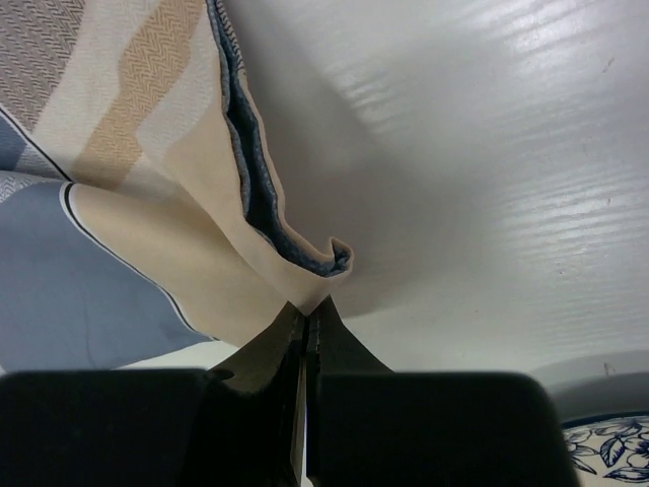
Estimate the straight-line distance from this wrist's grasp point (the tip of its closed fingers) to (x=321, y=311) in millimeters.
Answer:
33

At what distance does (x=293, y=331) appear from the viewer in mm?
101

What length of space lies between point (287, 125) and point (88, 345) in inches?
8.31

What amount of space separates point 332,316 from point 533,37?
0.118 m

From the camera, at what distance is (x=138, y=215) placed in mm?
179

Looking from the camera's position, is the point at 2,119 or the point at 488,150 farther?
the point at 2,119

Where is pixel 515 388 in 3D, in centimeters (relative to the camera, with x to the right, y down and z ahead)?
(1.6, 1.2, 3.3)

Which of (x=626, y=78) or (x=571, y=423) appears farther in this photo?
(x=571, y=423)

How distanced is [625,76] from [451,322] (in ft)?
0.376

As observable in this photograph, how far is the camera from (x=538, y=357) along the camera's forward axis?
18.2 centimetres

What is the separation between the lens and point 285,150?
176mm

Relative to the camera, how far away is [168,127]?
0.509 ft

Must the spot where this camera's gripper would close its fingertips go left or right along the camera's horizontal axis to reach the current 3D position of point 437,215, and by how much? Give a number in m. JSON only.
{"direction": "right", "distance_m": 0.052}

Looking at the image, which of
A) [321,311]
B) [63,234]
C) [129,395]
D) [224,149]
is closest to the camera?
[129,395]

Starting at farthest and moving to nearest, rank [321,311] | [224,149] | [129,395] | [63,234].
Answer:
1. [63,234]
2. [224,149]
3. [321,311]
4. [129,395]

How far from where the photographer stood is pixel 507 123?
0.490 feet

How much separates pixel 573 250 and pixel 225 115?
145 mm

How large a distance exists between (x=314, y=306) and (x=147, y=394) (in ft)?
0.293

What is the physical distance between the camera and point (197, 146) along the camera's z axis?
149mm

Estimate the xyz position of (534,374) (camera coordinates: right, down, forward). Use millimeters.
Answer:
(97, 60, 186)

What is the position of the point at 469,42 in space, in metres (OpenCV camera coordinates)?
(0.051, -0.074, 0.143)

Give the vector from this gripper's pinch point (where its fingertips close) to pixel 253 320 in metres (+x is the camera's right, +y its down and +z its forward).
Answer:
(-0.027, 0.013, 0.029)

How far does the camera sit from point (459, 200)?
16.5 cm

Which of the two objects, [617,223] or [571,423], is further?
[571,423]

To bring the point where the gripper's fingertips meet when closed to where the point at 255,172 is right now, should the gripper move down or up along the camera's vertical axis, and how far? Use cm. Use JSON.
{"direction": "up", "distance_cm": 4.6}

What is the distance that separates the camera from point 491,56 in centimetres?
14.3

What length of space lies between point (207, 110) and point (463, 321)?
14.1cm
